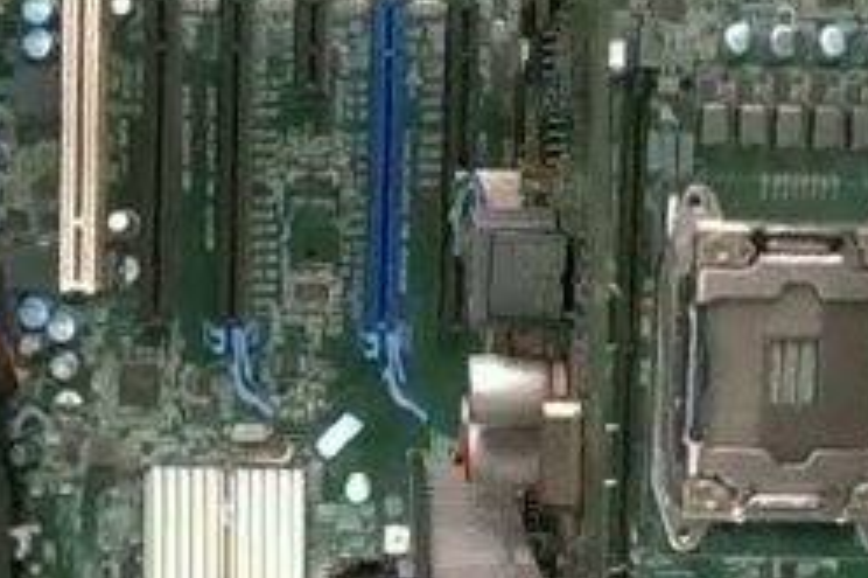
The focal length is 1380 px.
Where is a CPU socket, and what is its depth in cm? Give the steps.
Pixel: (782, 320)
Edges: (784, 522), (789, 220)
Apparent size = sqrt((789 - 784)**2 + (522 - 220)**2) = 302 px
True size ~ 8.4 cm
Depth = focal length * true size / apparent size = 1380 * 8.4 / 302 = 38.4 cm
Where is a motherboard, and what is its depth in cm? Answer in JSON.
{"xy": [285, 155], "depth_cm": 38.1}
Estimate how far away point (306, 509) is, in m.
0.385
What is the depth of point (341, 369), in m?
0.384
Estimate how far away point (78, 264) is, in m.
0.370
